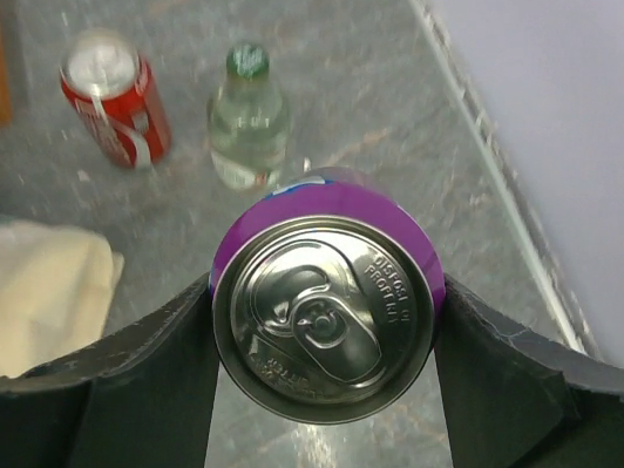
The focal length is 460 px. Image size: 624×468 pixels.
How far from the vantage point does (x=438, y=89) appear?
1.667 ft

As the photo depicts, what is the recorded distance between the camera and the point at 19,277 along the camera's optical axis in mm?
288

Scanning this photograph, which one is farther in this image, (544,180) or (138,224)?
(544,180)

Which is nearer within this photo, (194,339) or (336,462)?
(194,339)

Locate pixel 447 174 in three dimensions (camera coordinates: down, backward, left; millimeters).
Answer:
(-63, -477, -143)

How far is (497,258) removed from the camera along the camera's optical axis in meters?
0.455

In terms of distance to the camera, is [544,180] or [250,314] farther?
[544,180]

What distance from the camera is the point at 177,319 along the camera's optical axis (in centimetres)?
10.4

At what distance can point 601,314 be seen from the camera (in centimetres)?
46.4

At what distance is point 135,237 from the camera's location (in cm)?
41.8

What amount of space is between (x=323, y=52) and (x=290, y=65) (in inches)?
1.64

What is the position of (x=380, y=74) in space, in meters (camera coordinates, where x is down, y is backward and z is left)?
(-0.177, -0.504, -0.076)

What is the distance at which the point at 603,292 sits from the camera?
17.84 inches

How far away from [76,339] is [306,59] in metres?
0.352

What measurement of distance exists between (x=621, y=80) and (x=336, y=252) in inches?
14.91

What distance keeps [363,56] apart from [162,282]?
12.62 inches

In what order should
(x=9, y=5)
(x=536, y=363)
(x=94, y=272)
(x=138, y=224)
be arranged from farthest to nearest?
(x=9, y=5)
(x=138, y=224)
(x=94, y=272)
(x=536, y=363)

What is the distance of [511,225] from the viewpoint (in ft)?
1.538

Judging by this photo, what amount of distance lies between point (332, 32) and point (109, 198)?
11.71 inches

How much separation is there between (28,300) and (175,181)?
174 mm

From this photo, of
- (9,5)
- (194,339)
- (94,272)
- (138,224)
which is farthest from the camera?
(9,5)

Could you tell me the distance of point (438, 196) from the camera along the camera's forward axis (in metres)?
0.468

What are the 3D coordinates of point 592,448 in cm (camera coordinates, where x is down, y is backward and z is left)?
(2.7, -5.5, -3.6)
